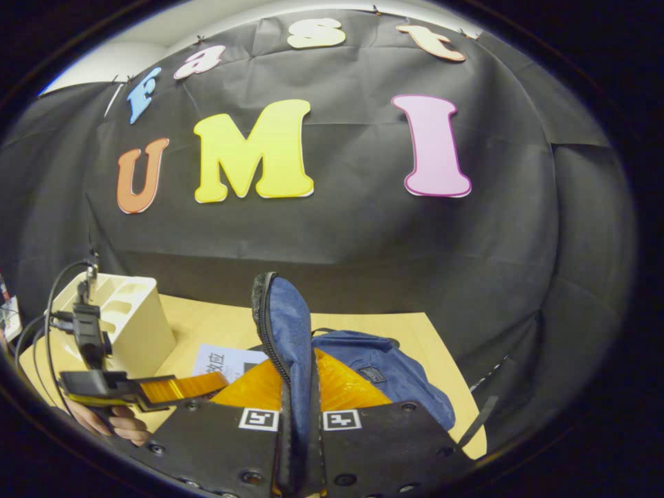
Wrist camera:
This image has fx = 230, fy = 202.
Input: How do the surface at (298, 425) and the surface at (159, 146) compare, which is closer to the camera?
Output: the surface at (298, 425)
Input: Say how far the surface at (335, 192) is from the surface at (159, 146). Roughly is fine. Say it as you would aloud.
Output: sixty-two centimetres
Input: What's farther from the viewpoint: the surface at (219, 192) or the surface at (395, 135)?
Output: the surface at (219, 192)
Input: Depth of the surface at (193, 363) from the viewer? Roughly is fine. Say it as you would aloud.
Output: thirty-seven centimetres
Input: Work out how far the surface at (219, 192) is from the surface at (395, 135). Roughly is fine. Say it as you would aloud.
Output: forty-eight centimetres
